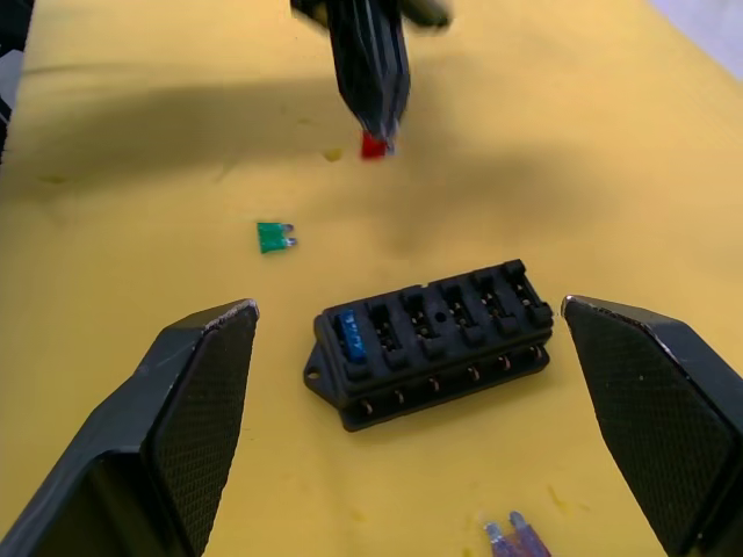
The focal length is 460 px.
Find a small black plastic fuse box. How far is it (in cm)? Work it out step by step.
Pixel: (406, 351)
Edge pixels: (306, 381), (545, 304)
Apparent size = sqrt((545 - 306)**2 + (381 - 304)**2) = 251 px
Actual size ~ 10.7 cm
Distance = focal length * actual size / apparent size = 460 * 10.7 / 251 = 19.6 cm
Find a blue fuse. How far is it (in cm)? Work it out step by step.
Pixel: (354, 345)
Edge pixels: (346, 310), (359, 363)
Apparent size = sqrt((359 - 346)**2 + (363 - 310)**2) = 55 px
Actual size ~ 2.3 cm
Distance = focal length * actual size / apparent size = 460 * 2.3 / 55 = 19.2 cm
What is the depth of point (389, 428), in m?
0.190
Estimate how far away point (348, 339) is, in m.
0.180
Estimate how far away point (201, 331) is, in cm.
7.6
